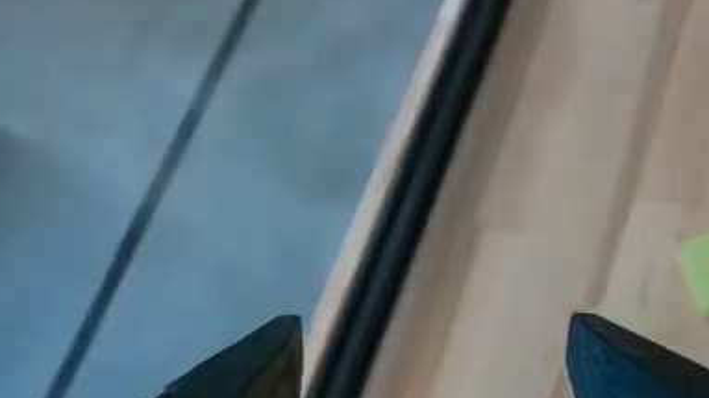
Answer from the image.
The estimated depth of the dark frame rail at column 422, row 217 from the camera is thirty-two centimetres.
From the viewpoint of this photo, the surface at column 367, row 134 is one hundred fifty-eight centimetres away.
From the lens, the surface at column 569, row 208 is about twenty-nine centimetres away.
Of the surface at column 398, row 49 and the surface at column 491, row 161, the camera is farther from the surface at column 398, row 49.
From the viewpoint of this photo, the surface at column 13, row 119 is two hundred fifty centimetres away.
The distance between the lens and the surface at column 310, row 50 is one hundred eighty-four centimetres.
